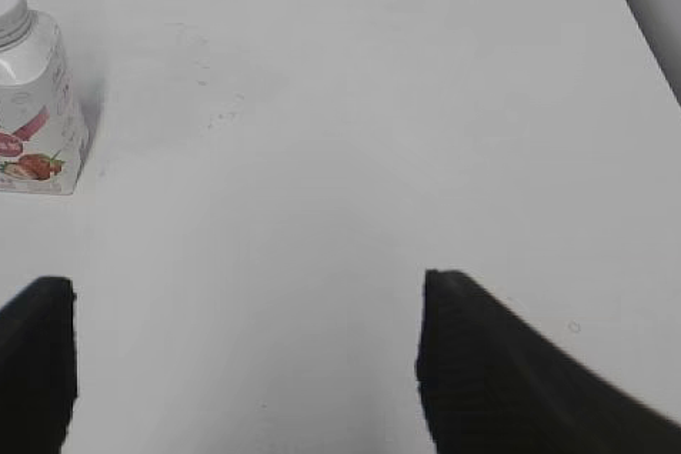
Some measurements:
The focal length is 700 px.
how far to the bottle from the fingertips
[A] 12.9 cm
[B] 123.9 cm
[C] 58.4 cm
[D] 27.5 cm
-> D
